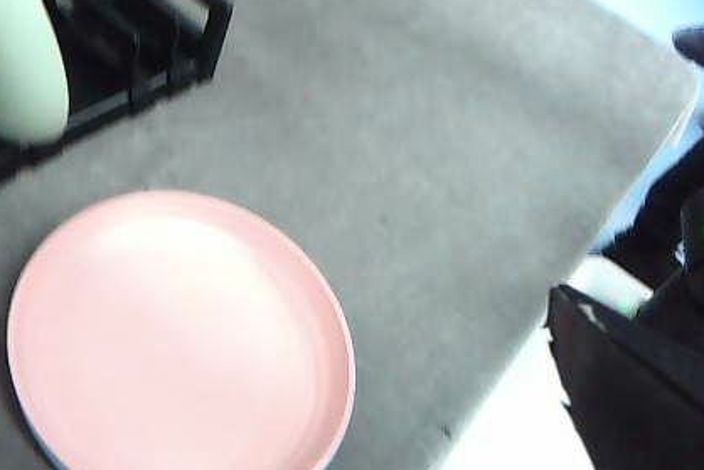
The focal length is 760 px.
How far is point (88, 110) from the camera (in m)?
0.56
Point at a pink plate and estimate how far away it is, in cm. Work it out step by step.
Location: (179, 339)
Edges: (9, 360), (352, 360)
Apparent size = 352 - 9 = 343 px
Real size ≈ 20.0 cm
Distance = focal length * real size / apparent size = 760 * 20.0 / 343 = 44.3 cm
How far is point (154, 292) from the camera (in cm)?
48.3
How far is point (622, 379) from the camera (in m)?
0.10
